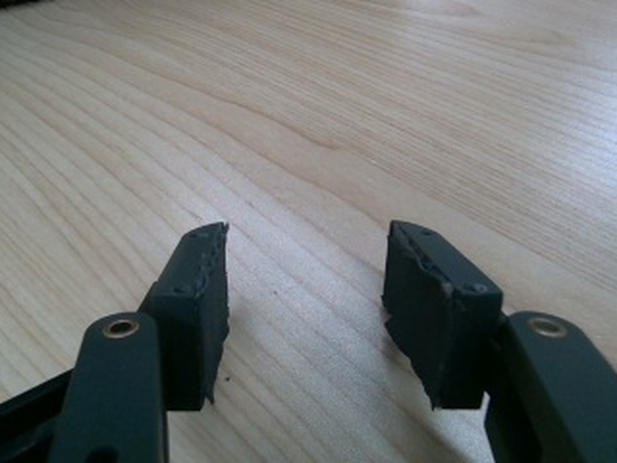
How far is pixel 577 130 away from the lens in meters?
0.144

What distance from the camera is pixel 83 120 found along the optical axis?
158 millimetres

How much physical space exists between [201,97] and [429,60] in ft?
0.294

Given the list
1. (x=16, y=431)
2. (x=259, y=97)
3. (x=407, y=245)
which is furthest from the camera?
(x=259, y=97)

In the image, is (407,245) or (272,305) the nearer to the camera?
(407,245)

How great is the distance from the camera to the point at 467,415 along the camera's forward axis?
0.100 meters

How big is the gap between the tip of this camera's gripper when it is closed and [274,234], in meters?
0.019

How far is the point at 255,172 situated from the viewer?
0.462 feet

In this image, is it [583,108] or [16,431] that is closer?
[16,431]

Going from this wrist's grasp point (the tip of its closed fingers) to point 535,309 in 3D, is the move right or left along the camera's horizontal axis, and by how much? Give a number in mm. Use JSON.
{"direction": "right", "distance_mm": 59}

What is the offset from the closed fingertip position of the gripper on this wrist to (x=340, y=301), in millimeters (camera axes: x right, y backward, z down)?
(9, -3, 13)

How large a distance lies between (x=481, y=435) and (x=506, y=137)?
0.307 ft

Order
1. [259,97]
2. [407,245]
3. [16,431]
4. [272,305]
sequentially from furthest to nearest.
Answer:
[259,97]
[272,305]
[407,245]
[16,431]

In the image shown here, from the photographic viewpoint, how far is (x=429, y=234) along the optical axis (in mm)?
87

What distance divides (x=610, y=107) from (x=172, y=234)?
15.1cm

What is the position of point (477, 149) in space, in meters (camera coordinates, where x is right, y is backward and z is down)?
(0.055, -0.142, -0.027)

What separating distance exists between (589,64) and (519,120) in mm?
40

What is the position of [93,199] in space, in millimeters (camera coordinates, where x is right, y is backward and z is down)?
(-73, -137, -11)

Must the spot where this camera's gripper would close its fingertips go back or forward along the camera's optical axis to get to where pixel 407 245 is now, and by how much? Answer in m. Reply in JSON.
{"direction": "back", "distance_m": 0.028}

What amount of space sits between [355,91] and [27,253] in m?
0.127

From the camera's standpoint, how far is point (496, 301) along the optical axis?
68mm

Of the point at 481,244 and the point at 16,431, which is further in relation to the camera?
the point at 481,244

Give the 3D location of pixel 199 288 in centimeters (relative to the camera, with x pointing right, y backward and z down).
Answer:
(-1.8, -6.9, 1.0)

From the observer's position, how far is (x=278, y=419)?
0.328 feet

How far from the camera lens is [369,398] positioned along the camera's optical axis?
102 mm

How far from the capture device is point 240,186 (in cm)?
13.8

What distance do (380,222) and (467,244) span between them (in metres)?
0.025
